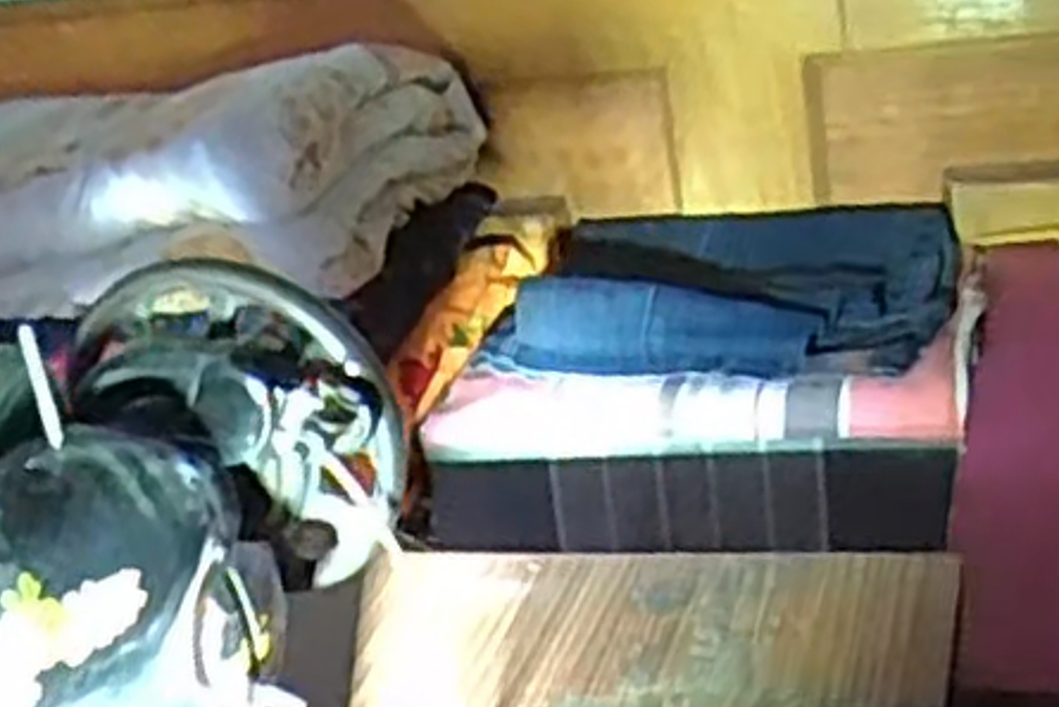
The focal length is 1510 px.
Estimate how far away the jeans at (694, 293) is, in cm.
117.5
